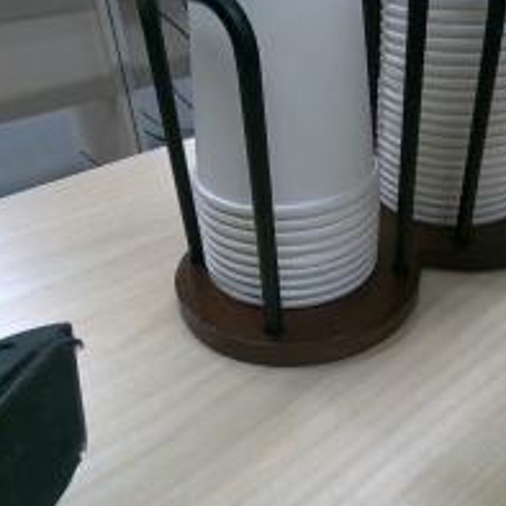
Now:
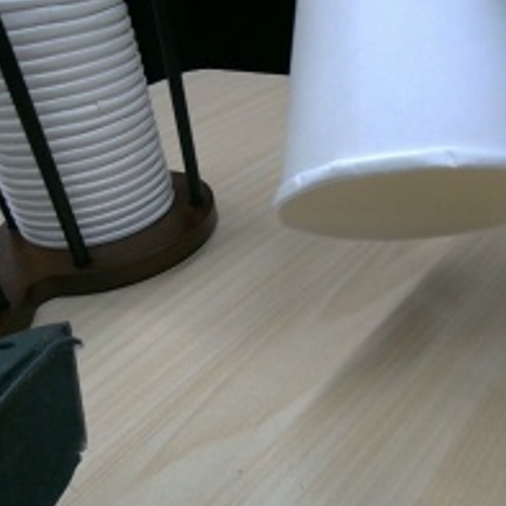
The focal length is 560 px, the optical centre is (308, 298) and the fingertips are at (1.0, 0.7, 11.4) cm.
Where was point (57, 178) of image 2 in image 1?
[478, 161]
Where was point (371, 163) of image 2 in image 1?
out of view
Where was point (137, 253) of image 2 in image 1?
[503, 239]
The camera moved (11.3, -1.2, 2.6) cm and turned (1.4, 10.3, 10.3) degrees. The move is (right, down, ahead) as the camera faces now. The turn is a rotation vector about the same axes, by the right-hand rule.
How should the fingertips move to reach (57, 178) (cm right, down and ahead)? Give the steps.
Match in image 1: (478, 161)
Lens distortion: small
Corrected for the turn = (478, 161) rotated by (-1.4, -10.3, -10.3) degrees = (348, 161)
Parallax in x = 348 - 57 = 291 px
Pixels from centre = 348 - 308 = 40 px
Depth = (focal length * move right - pixels from centre * move ahead) / parallax = (560 * 11.3 - 40 * 2.6) / 291 = (6328 - 104) / 291 = 6224 / 291 = 21.4 cm
Right of the camera = (x - centre x) * depth / focal length = (57 - 308) * 21.4 / 560 = -9.6 cm
Down from the camera = (y - centre y) * depth / focal length = (178 - 298) * 21.4 / 560 = -4.6 cm
From the fingertips = (right, down, depth) - fingertips = (-9.6, -4.6, 21.4) - (1.0, 0.7, 11.4) = (-10.6, -5.3, 10.0) cm
Between the fingers? no
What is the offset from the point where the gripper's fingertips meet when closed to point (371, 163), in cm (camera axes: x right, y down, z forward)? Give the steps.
Match in image 1: out of view, so can't triangulate
Estimated depth: about 12.6 cm
Right of the camera = (x - centre x) * depth / focal length = (371 - 308) * 12.6 / 560 = 1.4 cm
Down from the camera = (y - centre y) * depth / focal length = (163 - 298) * 12.6 / 560 = -3.0 cm
From the fingertips = (right, down, depth) - fingertips = (1.4, -3.0, 12.6) - (1.0, 0.7, 11.4) = (0.4, -3.7, 1.2) cm
Between the fingers? no
